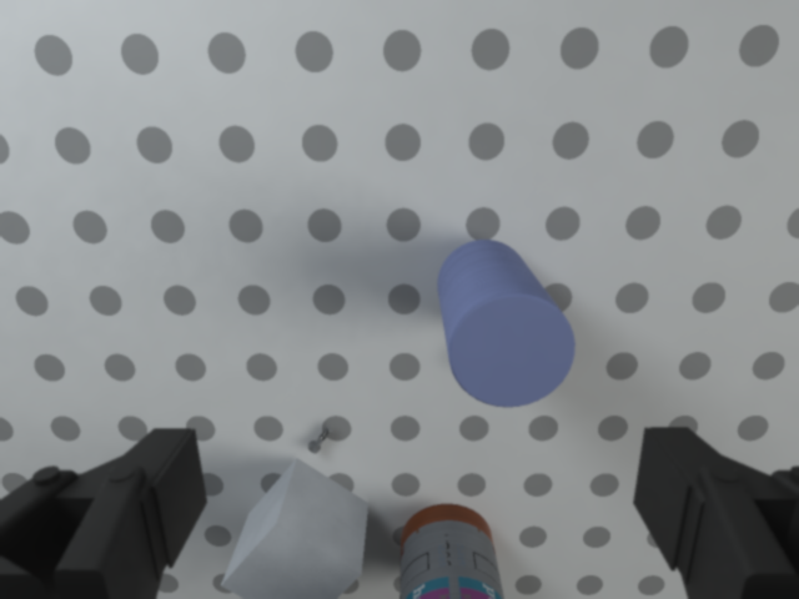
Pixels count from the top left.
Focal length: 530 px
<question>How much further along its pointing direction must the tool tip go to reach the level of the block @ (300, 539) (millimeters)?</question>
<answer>Around 115mm forward.</answer>
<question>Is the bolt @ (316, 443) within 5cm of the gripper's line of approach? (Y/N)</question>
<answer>N</answer>
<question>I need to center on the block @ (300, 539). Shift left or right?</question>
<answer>My answer: left.</answer>
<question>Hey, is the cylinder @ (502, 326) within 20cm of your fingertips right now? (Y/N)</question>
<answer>Y</answer>
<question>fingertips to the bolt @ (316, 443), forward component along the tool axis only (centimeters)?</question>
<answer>16.4cm or so.</answer>
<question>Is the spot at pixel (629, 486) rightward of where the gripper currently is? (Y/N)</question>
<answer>Y</answer>
